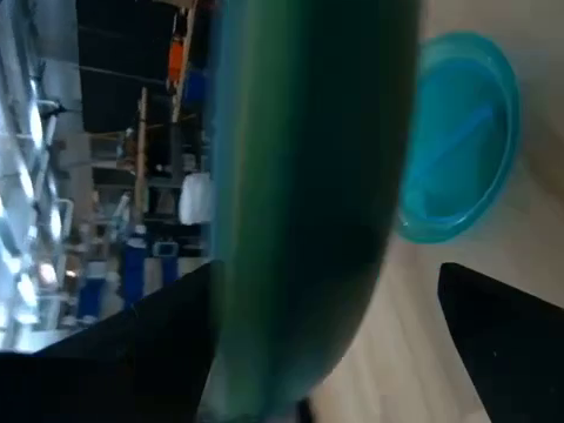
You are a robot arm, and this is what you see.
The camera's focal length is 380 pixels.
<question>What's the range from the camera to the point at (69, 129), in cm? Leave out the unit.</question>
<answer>395.9</answer>
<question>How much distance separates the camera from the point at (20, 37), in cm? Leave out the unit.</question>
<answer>378.4</answer>
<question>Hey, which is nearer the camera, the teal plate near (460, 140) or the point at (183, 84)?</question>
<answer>teal plate near (460, 140)</answer>
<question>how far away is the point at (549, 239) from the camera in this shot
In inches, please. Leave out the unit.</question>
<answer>8.1</answer>
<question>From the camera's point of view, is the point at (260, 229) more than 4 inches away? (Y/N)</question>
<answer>N</answer>
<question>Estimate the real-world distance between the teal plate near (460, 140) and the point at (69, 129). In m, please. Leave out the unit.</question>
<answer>4.395</answer>
